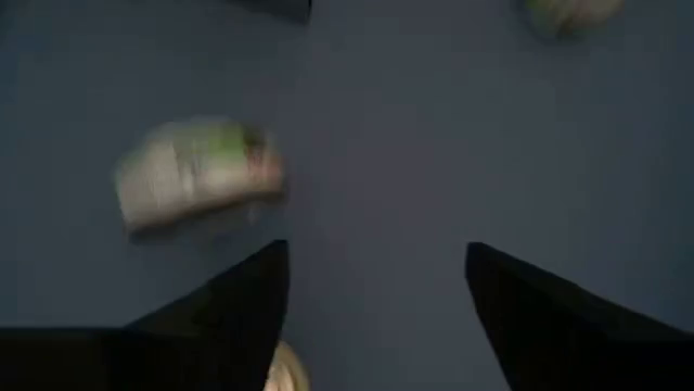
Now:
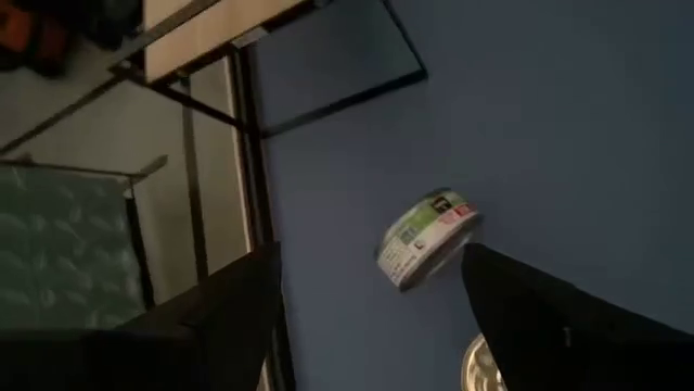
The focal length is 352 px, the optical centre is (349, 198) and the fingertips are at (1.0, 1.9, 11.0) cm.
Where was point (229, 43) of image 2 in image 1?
out of view
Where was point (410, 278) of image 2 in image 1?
[163, 226]
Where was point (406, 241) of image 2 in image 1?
[182, 166]
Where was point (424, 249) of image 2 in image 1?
[201, 194]
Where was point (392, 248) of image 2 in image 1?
[154, 167]
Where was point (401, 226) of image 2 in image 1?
[184, 140]
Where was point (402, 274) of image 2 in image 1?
[152, 214]
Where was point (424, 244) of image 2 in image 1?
[205, 187]
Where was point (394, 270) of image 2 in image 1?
[139, 199]
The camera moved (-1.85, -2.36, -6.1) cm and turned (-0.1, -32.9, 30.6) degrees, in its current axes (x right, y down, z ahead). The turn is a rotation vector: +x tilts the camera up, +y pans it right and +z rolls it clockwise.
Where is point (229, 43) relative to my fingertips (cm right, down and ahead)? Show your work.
Match in image 1: out of view, so can't triangulate
Depth ≈ 25.6 cm
Right of the camera = (x − centre x) × depth ÷ focal length = (229 − 349) × 25.6 ÷ 352 = -8.7 cm
Down from the camera = (y − centre y) × depth ÷ focal length = (43 − 198) × 25.6 ÷ 352 = -11.3 cm
Offset = (right, down, depth) − fingertips = (-8.7, -11.3, 25.6) − (1.0, 1.9, 11.0) = (-9.7, -13.2, 14.6) cm
Would closing now pinch that exact spot? no
